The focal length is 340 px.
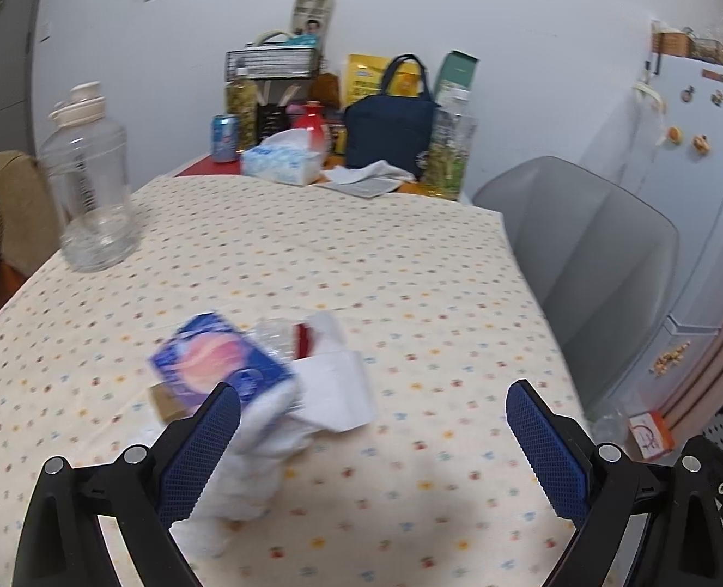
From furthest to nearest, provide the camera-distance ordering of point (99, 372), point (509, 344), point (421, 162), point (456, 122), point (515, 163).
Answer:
point (515, 163), point (421, 162), point (456, 122), point (509, 344), point (99, 372)

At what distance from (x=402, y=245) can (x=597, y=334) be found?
386mm

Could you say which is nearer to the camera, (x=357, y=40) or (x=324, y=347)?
(x=324, y=347)

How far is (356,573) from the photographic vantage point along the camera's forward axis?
14.3 centimetres

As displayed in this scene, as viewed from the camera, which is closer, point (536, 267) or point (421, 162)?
point (536, 267)

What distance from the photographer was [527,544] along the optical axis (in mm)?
156

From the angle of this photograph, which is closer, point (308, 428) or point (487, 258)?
point (308, 428)

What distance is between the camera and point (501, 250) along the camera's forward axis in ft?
1.66

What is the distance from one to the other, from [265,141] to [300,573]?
2.174 ft

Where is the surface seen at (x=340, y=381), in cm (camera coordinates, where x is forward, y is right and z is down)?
(19.0, -1.2, 5.1)

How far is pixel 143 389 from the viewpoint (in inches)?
8.61

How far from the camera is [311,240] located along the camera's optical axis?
1.445ft

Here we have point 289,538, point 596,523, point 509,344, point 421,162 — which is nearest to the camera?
point 596,523

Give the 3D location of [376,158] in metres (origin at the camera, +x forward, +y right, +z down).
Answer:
(0.692, 0.032, -0.295)

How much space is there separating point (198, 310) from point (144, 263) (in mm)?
130

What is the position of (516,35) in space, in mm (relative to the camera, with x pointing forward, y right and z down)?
(739, 484, -818)

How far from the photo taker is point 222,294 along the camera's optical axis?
326 millimetres

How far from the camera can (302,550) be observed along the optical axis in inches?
5.94

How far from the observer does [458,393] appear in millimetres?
264

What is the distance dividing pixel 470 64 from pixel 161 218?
88.7cm

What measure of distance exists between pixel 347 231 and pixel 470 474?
0.36 metres

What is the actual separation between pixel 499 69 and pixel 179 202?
97.9cm

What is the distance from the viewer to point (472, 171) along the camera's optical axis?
102.8 centimetres
